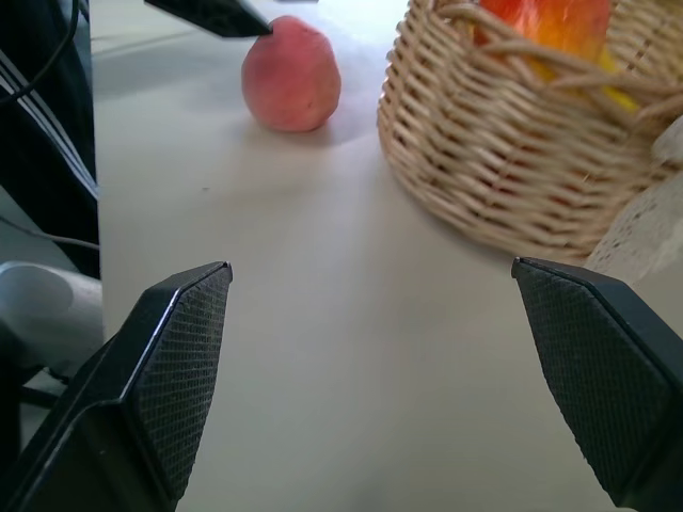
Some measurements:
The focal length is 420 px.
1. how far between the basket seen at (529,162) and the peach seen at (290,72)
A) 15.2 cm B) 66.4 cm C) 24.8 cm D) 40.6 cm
A
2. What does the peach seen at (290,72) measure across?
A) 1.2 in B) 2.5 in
B
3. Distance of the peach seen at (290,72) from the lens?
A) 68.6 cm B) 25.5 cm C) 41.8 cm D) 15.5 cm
B
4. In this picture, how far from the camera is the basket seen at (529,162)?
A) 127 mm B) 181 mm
B
